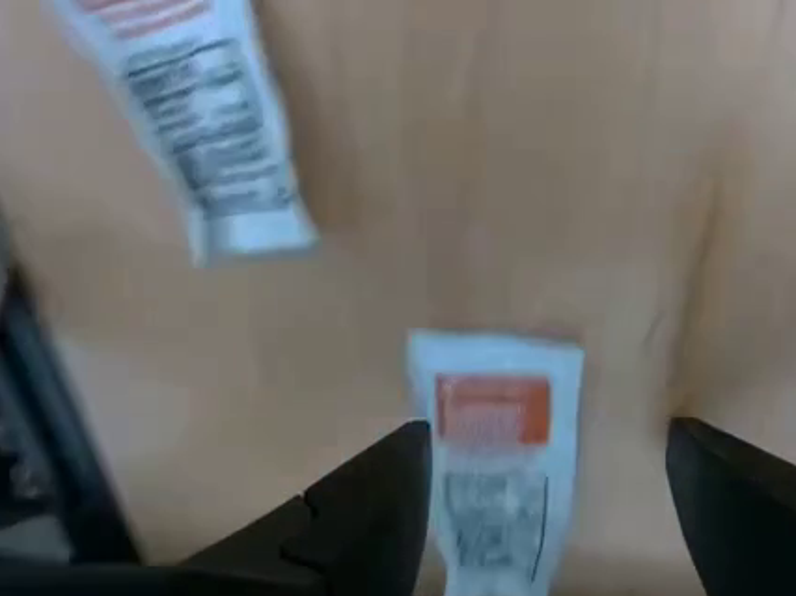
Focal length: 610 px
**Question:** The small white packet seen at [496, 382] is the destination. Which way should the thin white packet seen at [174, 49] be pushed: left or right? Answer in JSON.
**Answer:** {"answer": "right"}

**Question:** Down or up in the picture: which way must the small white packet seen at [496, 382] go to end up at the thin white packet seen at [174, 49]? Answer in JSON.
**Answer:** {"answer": "up"}

